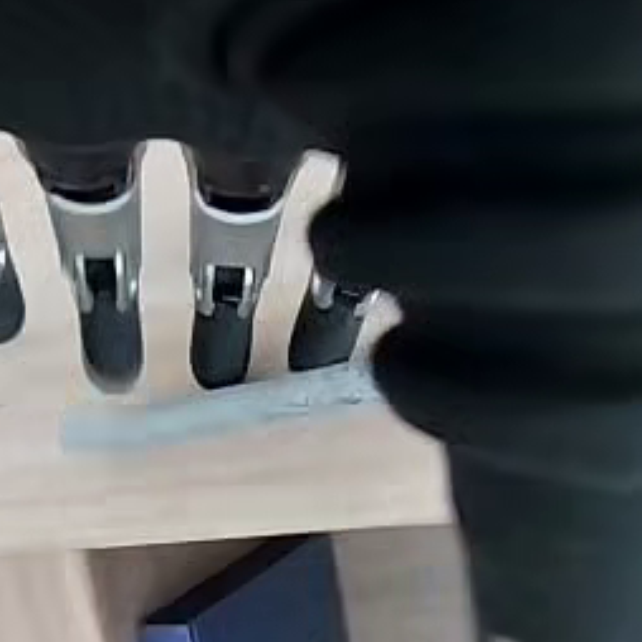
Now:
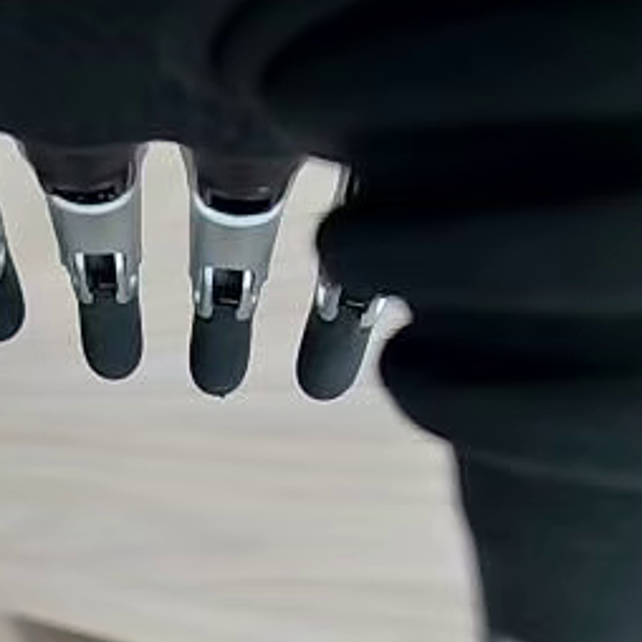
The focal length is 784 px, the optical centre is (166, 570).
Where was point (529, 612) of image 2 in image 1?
on the gripper
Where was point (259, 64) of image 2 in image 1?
on the gripper
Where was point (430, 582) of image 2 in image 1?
hidden
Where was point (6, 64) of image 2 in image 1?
on the gripper
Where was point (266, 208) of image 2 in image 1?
on the gripper
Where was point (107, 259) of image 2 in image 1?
on the gripper
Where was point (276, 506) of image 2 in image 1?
out of view
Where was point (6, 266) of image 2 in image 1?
on the gripper
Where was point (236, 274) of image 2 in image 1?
on the gripper
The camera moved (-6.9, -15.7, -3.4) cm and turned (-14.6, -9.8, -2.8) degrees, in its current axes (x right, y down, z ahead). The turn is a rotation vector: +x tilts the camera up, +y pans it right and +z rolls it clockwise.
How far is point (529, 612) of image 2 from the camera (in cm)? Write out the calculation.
Same point in image 1: it moves with the camera, so can't triangulate
Estimated depth ≈ 7.0 cm
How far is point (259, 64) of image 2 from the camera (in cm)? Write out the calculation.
Same point in image 1: it moves with the camera, so can't triangulate
Estimated depth ≈ 6.0 cm
